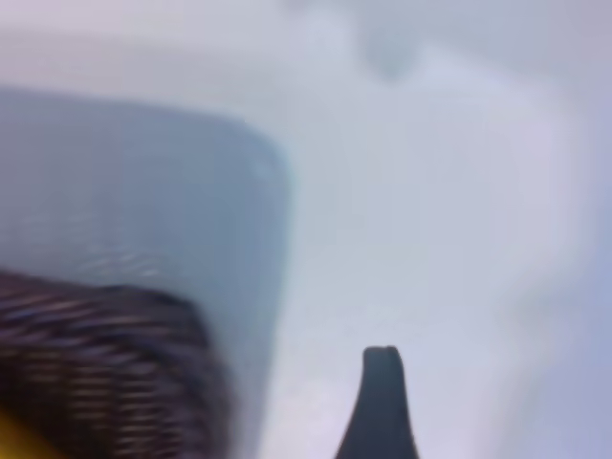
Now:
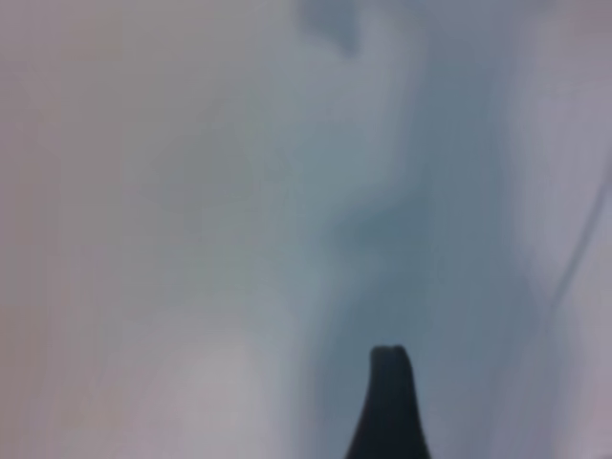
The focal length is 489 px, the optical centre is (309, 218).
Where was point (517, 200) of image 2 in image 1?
out of view
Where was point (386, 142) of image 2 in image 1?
out of view
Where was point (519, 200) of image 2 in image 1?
out of view
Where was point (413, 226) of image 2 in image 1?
out of view
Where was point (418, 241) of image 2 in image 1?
out of view
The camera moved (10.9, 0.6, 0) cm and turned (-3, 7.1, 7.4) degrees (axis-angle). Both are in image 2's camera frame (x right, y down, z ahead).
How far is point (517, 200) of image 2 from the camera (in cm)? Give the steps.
Same point in image 1: out of view, so can't triangulate
Depth: about 27.5 cm
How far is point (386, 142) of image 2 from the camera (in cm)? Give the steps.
Same point in image 1: out of view, so can't triangulate
Depth: about 27.1 cm
